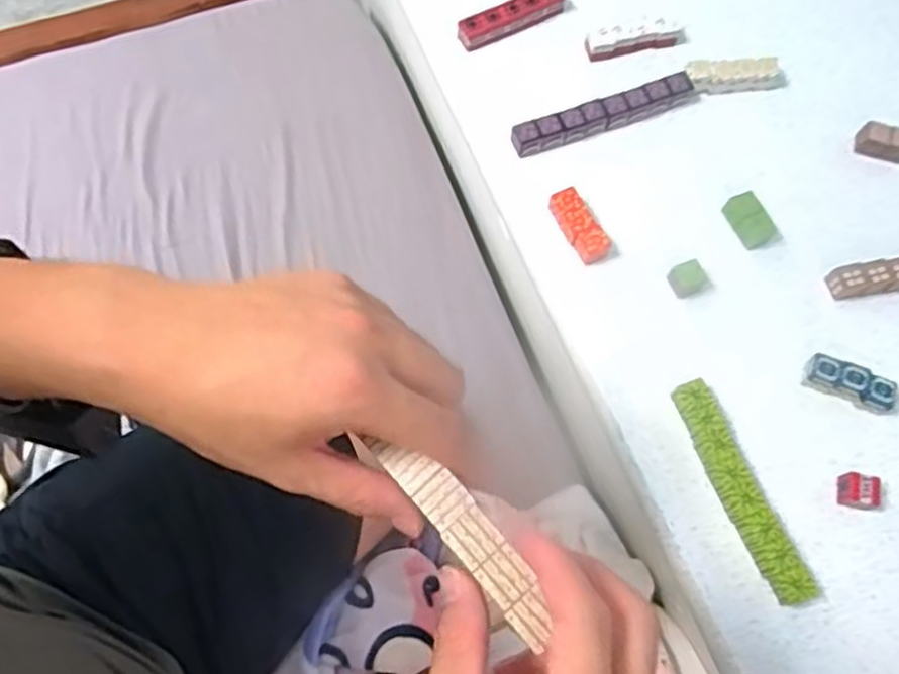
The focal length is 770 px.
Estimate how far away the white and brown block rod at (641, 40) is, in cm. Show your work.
Endpoints: (584, 47), (684, 27)
Physical span: about 9.0 cm
Apparent span = sqrt((684 - 584)^2 + (47 - 27)^2) = 102 px
Distance = focal length * physical span / apparent span = 770 * 9.0 / 102 = 67.9 cm
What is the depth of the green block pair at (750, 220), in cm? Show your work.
Endpoints: (733, 196), (765, 245)
Physical span: about 4.7 cm
Apparent span = sqrt((765 - 733)^2 + (245 - 196)^2) = 59 px
Distance = focal length * physical span / apparent span = 770 * 4.7 / 59 = 61.3 cm
